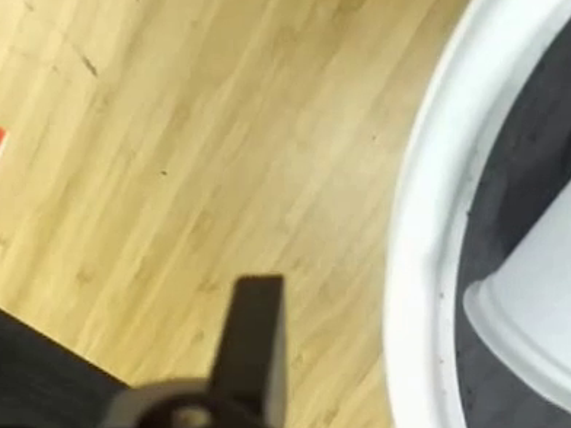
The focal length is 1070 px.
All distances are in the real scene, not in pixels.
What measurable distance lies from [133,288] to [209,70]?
0.118 m

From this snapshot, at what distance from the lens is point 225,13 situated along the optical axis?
42.3 centimetres

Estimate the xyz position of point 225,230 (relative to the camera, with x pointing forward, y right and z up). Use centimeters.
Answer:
(47.0, -2.6, -0.7)

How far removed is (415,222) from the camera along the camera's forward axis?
231 millimetres

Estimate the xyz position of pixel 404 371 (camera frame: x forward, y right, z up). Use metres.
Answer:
(0.248, 0.028, -0.037)

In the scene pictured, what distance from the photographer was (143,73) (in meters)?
0.446

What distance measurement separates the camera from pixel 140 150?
1.521ft

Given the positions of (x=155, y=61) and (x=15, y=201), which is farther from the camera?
(x=15, y=201)

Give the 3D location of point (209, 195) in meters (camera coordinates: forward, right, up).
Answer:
(0.464, -0.032, 0.008)

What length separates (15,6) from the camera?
1.473 ft

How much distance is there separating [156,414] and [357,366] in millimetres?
372

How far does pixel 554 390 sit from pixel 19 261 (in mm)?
360

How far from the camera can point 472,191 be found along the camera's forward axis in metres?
0.226

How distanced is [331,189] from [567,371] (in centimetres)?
25.4

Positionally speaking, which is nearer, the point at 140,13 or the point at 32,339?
the point at 140,13

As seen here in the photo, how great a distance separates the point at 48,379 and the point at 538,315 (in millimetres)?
1552

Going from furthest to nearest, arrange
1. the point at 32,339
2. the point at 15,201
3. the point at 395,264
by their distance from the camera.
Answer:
the point at 32,339 > the point at 15,201 > the point at 395,264

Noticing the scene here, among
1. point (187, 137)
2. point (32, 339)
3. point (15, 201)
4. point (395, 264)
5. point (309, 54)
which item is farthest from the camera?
point (32, 339)

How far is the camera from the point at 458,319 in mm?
243

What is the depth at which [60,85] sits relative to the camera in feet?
1.509

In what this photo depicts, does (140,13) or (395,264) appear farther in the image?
(140,13)

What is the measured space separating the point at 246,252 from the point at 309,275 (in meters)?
0.029

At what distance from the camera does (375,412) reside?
0.493 m
